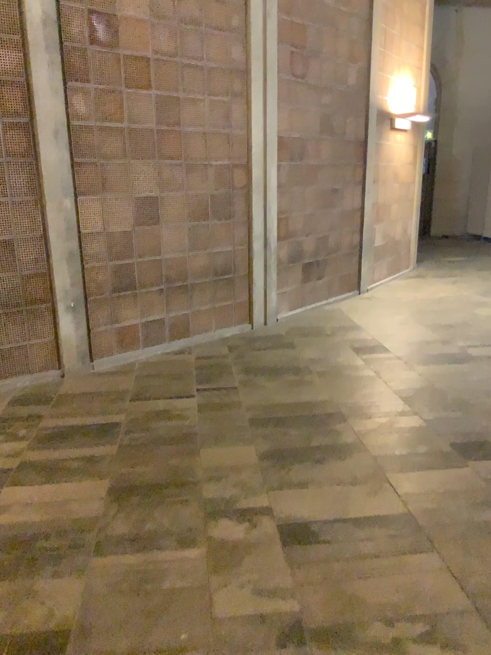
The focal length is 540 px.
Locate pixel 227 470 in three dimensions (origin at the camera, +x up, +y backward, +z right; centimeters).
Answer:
(-76, -274, -9)

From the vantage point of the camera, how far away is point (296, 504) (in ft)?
8.06

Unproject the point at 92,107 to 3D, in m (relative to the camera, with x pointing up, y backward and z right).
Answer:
(1.53, -3.89, -1.10)

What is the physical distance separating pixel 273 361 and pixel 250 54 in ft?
8.83

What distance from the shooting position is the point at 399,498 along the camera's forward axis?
2480 mm

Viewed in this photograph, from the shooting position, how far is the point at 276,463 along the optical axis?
281cm

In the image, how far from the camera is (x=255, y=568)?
2.06m

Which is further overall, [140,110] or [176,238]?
[176,238]

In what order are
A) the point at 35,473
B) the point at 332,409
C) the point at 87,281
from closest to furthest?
the point at 35,473 < the point at 332,409 < the point at 87,281

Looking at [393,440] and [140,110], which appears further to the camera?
[140,110]

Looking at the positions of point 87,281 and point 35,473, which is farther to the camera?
point 87,281

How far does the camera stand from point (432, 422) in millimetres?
3244

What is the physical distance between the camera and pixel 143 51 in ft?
13.3

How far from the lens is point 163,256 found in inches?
178

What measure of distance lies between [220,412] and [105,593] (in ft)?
5.18

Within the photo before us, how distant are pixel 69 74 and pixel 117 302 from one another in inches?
65.7

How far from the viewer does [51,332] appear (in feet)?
13.1

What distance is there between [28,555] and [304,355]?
9.01ft

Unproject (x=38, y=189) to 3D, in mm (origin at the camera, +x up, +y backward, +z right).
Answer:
(903, -3732, -1423)

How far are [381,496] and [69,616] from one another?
4.63 ft

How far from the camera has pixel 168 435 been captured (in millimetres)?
3123

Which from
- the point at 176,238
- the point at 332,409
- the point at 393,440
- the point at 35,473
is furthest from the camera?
the point at 176,238

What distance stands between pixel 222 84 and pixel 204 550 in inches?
150
